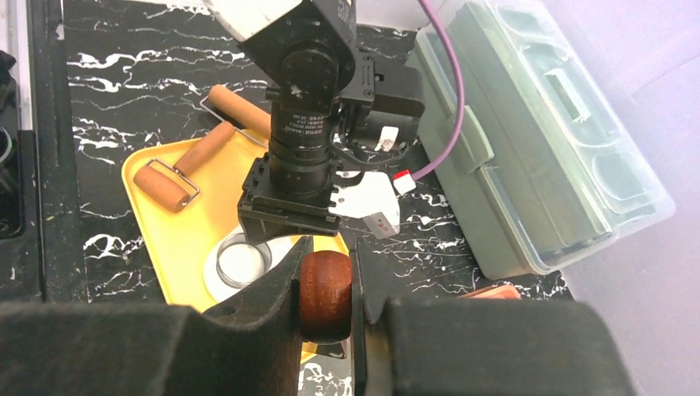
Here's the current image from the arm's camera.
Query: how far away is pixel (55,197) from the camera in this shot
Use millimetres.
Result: roughly 389 millimetres
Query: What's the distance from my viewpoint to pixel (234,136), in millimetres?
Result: roughly 490 millimetres
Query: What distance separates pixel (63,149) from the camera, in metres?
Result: roughly 0.408 metres
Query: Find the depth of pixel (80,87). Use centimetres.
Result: roughly 44.3 centimetres
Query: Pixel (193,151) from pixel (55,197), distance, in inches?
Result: roughly 6.0 inches
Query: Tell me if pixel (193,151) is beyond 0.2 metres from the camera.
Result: yep
